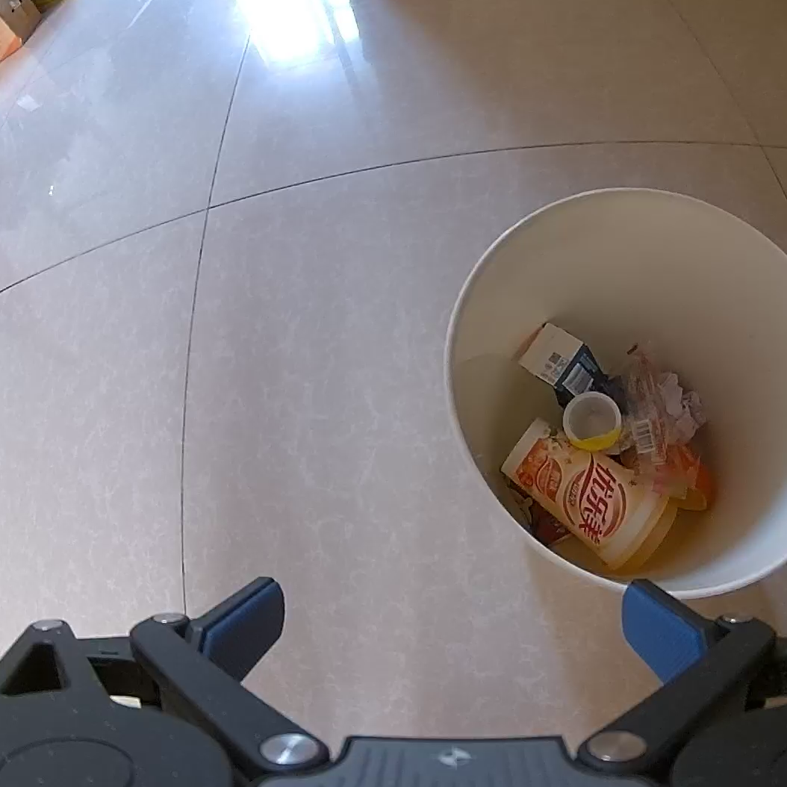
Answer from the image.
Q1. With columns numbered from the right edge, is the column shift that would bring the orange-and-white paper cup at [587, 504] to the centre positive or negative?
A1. positive

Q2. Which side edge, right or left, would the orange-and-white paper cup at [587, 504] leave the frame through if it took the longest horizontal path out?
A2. left

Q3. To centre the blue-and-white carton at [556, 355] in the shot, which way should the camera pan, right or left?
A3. right

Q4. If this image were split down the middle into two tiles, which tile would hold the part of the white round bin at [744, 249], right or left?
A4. right

